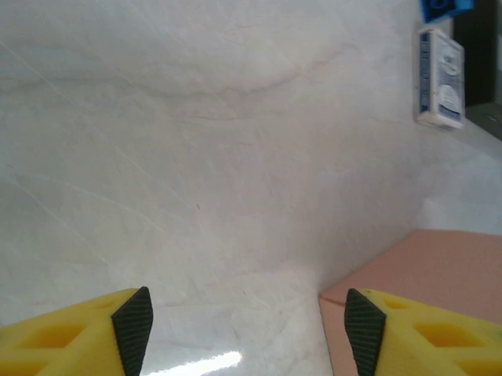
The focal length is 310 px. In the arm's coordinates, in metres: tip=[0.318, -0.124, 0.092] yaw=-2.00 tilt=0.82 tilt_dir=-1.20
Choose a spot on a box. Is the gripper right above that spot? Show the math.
Box: pixel (440, 95)
Going straight down, the gripper lands at: (159, 273)
Error right in the picture: about 0.263 m
Error up in the picture: about 0.142 m
Picture right, in the arm's axes = (cos(yaw), sin(yaw)) = (cos(-2.00), sin(-2.00)) = (-0.416, -0.909)
Picture up, in the arm's axes = (-sin(yaw), cos(yaw)) = (0.909, -0.416)
Move = error right * picture right + error up * picture up = 0.263 * (-0.416, -0.909) + 0.142 * (0.909, -0.416) = (0.020, -0.298) m
Goal = tip + move = (0.318, -0.124) + (0.020, -0.298) = (0.338, -0.422) m
Length of the move = sqrt(0.020^2 + (-0.298)^2) = 0.299 m
Lined up (within 0.02 m)? 0.299 >= 0.02, so no
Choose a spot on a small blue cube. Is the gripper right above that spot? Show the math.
Small blue cube: pixel (431, 15)
Going straight down, the gripper lands at: (159, 273)
Error right in the picture: about 0.274 m
Error up in the picture: about 0.233 m
Picture right, in the arm's axes = (cos(yaw), sin(yaw)) = (cos(-2.00), sin(-2.00)) = (-0.416, -0.909)
Picture up, in the arm's axes = (-sin(yaw), cos(yaw)) = (0.909, -0.416)
Move = error right * picture right + error up * picture up = 0.274 * (-0.416, -0.909) + 0.233 * (0.909, -0.416) = (0.098, -0.346) m
Goal = tip + move = (0.318, -0.124) + (0.098, -0.346) = (0.416, -0.470) m
Length of the move = sqrt(0.098^2 + (-0.346)^2) = 0.360 m
Lined up (within 0.02 m)? 0.360 >= 0.02, so no
